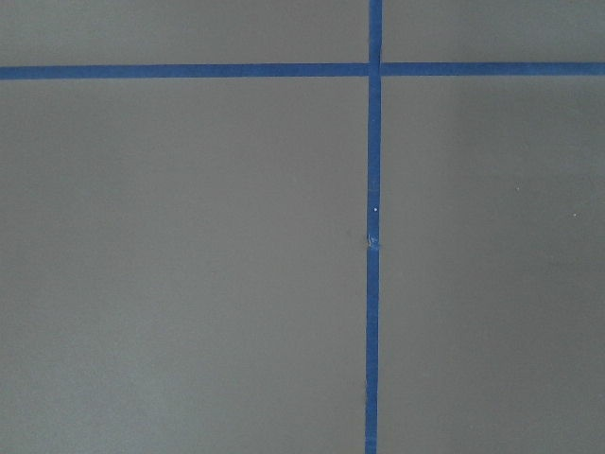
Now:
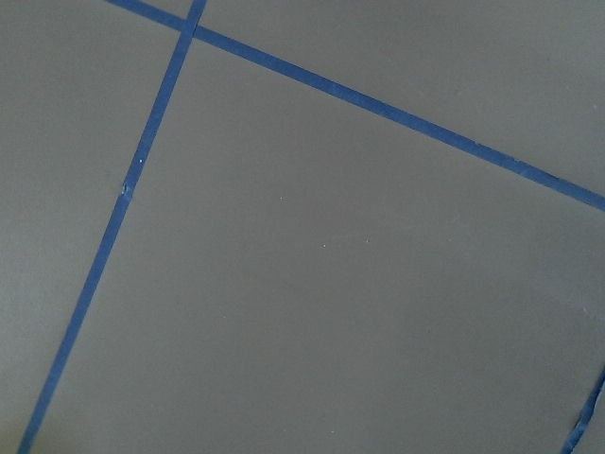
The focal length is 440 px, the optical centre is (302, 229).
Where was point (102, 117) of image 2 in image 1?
[324, 185]
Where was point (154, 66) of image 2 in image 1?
[355, 118]
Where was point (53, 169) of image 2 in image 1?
[296, 251]
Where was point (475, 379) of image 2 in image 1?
out of view
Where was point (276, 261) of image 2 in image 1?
[535, 248]
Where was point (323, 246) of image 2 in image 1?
[574, 215]
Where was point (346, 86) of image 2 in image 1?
[540, 61]
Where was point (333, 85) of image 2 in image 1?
[527, 66]
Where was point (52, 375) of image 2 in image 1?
[366, 437]
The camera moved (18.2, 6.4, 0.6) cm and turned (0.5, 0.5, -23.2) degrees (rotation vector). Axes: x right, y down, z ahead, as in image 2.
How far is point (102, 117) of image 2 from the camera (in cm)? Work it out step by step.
Same point in image 1: (324, 185)
Lens distortion: small
Corrected for the turn = (324, 185) rotated by (-0.5, -0.5, 23.2) degrees = (335, 200)
Parallax in x = 335 - 102 = 233 px
Pixels from centre = 335 - 302 = 33 px
Depth = (focal length · move right - pixels from centre · move ahead) / parallax = (440 · 18.2 - 33 · 0.6) / 233 = (8008 - 19.8) / 233 = 7988.2 / 233 = 34.3 cm
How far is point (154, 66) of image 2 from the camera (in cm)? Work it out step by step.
Same point in image 1: (355, 118)
Lens distortion: small
Corrected for the turn = (355, 118) rotated by (-0.5, -0.5, 23.2) degrees = (390, 151)
Parallax in x = 390 - 154 = 236 px
Pixels from centre = 390 - 302 = 88 px
Depth = (focal length · move right - pixels from centre · move ahead) / parallax = (440 · 18.2 - 88 · 0.6) / 236 = (8008 - 52.8) / 236 = 7955.2 / 236 = 33.7 cm
